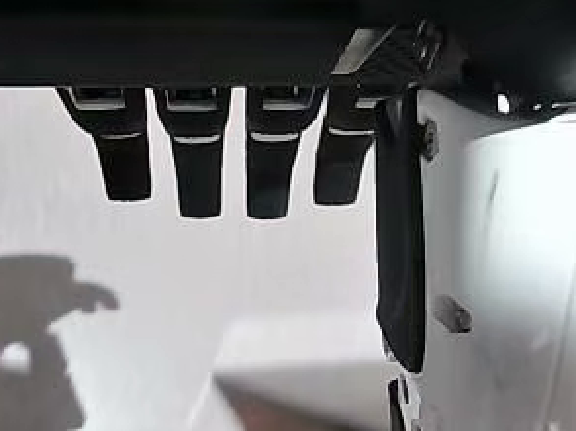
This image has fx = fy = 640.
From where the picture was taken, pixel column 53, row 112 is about sixty-two centimetres away.
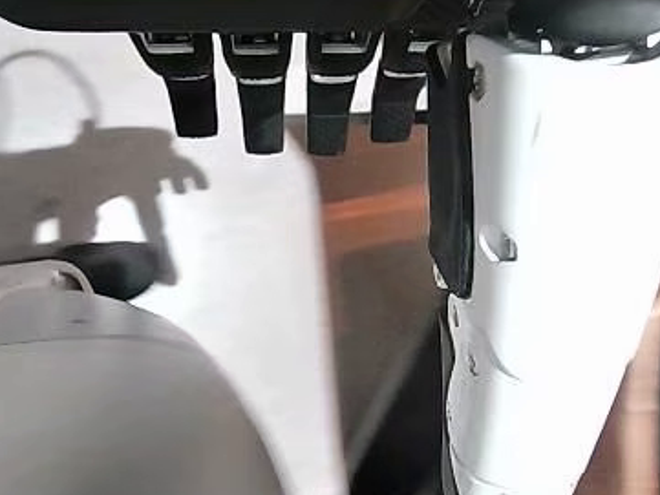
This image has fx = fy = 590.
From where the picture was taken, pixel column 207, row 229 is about fifty-seven centimetres away.
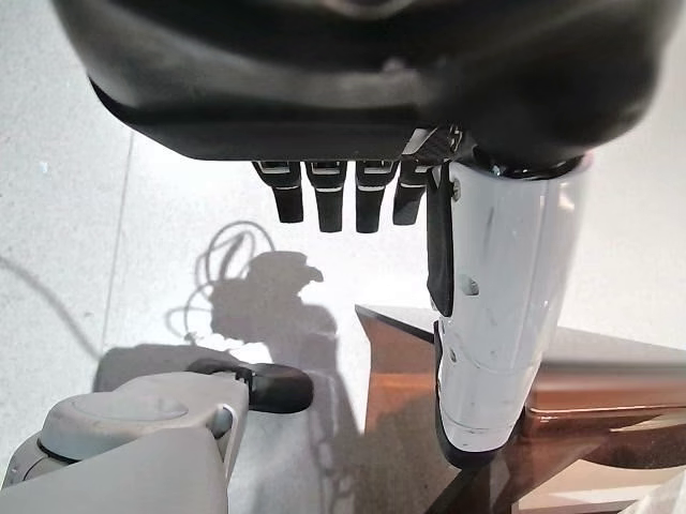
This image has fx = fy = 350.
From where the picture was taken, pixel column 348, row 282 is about fifty-seven centimetres away.
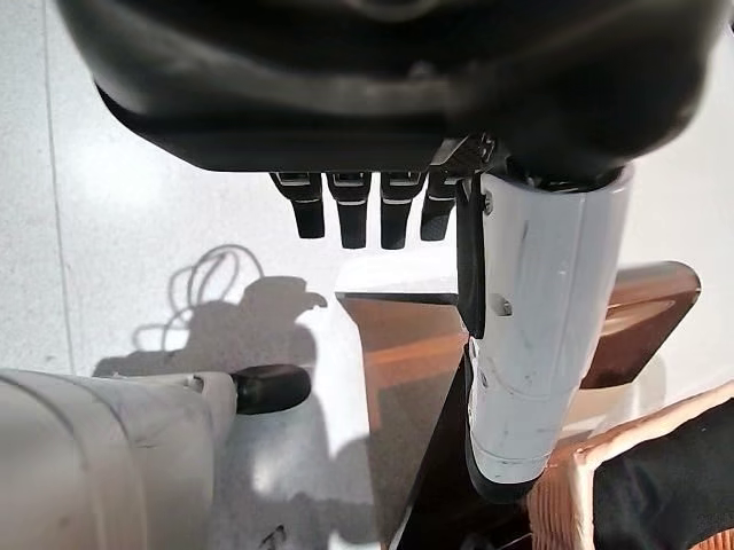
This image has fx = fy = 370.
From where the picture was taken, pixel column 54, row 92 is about fifty-three centimetres away.
